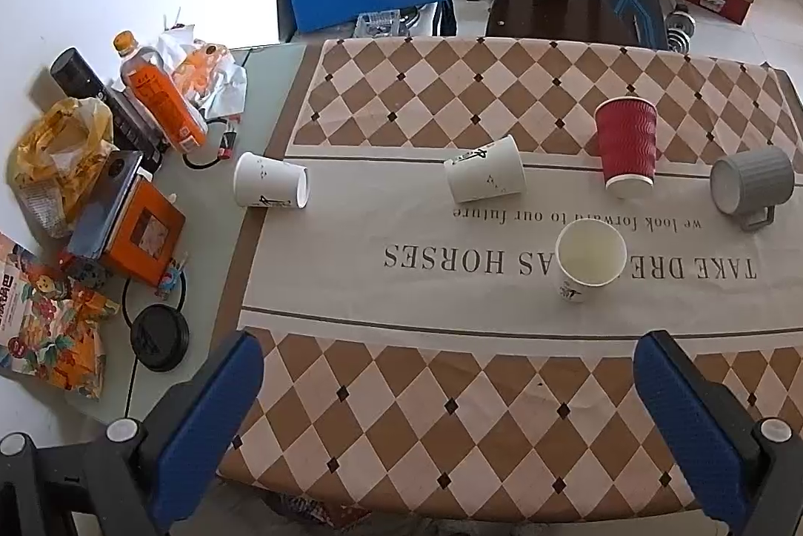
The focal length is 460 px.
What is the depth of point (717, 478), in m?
0.065
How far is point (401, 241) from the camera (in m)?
0.569
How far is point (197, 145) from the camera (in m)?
0.660
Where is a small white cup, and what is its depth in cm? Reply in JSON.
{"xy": [489, 171], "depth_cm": 54.2}
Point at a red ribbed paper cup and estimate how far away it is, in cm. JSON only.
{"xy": [625, 121], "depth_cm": 54.6}
